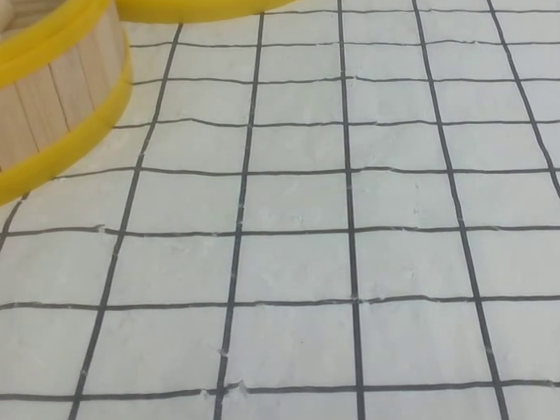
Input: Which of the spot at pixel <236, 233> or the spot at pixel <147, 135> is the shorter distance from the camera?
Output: the spot at pixel <236, 233>
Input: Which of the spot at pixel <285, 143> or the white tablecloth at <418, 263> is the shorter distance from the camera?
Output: the white tablecloth at <418, 263>
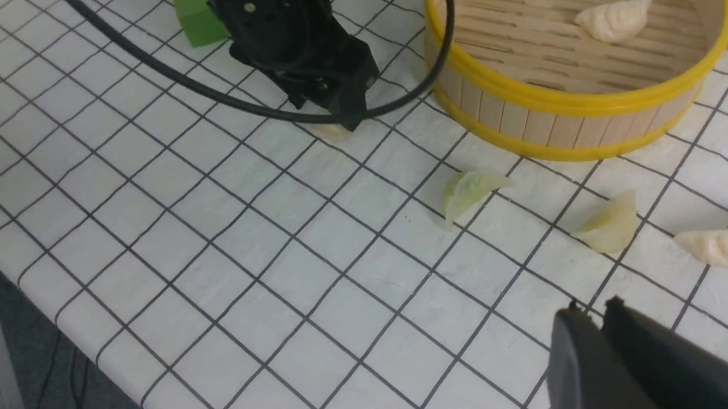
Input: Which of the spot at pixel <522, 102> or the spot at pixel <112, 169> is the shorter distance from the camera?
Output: the spot at pixel <522, 102>
